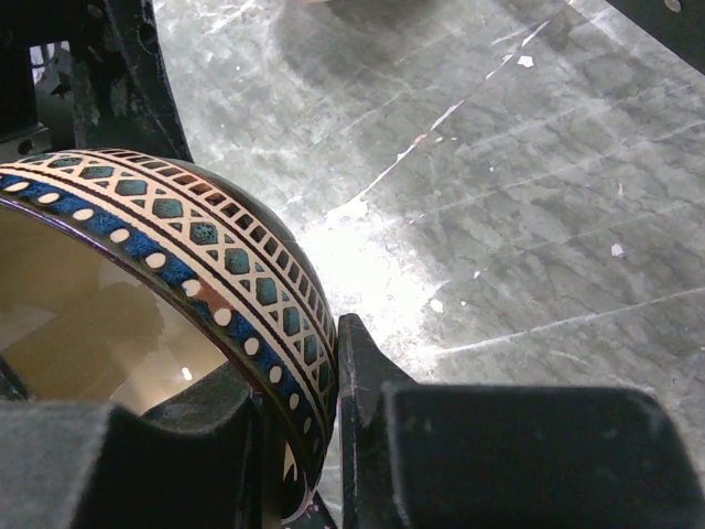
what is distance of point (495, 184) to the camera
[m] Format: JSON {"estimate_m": 0.264}
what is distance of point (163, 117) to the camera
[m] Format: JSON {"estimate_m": 0.153}
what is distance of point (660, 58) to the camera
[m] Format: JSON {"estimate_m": 0.232}
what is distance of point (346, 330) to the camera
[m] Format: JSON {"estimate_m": 0.123}
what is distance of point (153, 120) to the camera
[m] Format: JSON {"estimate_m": 0.150}
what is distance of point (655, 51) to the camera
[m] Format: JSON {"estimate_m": 0.233}
